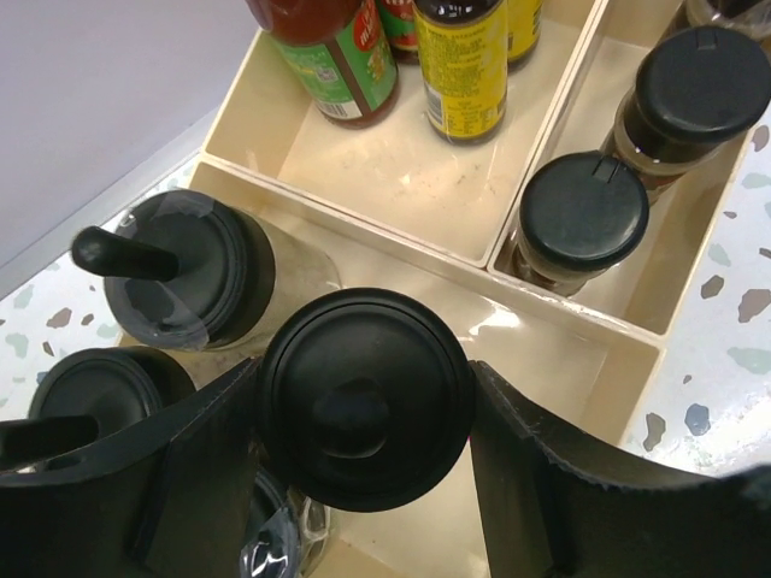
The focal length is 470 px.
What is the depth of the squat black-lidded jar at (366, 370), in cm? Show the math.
Actual size ≈ 5.9 cm
Opposite edges: (366, 288), (366, 512)
Size in the image = 512 - 288 = 224 px
Distance from the camera = focal length · actual size / size in the image = 470 · 5.9 / 224 = 12.4 cm
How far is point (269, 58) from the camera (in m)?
0.242
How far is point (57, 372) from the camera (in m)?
0.179
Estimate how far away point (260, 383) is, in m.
0.126
